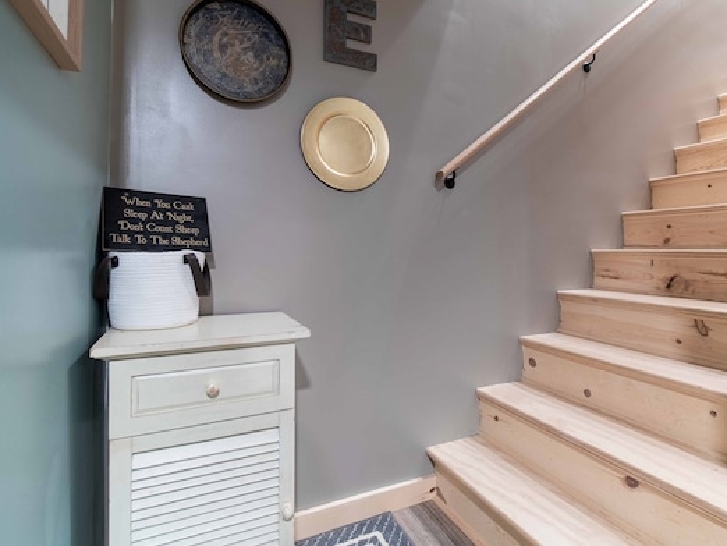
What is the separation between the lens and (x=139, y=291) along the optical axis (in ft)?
3.16

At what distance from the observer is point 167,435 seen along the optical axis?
88cm

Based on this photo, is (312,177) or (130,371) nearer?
(130,371)

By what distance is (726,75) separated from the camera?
2.11m

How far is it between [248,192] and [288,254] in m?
0.23

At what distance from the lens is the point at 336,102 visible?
4.21 ft

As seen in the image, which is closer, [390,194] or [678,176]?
[390,194]

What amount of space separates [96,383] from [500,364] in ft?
4.55

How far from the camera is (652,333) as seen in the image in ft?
4.33

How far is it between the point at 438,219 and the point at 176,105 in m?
0.93

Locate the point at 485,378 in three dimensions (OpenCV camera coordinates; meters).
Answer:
(0.51, 0.44, 1.57)

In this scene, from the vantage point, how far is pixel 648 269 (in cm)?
156

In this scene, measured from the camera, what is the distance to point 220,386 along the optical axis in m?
0.92

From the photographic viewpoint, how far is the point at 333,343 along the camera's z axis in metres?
1.33

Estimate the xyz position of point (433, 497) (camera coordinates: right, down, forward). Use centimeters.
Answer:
(28, 86, 147)

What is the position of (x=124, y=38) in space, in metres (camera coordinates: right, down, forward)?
(-0.64, -0.64, 1.08)

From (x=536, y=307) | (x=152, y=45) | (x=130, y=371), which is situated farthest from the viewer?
(x=536, y=307)

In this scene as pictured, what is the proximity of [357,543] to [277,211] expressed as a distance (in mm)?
1104

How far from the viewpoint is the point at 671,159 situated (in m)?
1.99

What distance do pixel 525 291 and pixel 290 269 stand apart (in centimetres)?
102

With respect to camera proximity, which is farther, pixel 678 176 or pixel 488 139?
pixel 678 176

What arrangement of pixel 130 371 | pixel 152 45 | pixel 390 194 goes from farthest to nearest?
1. pixel 390 194
2. pixel 152 45
3. pixel 130 371

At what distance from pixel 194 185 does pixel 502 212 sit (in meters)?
1.15
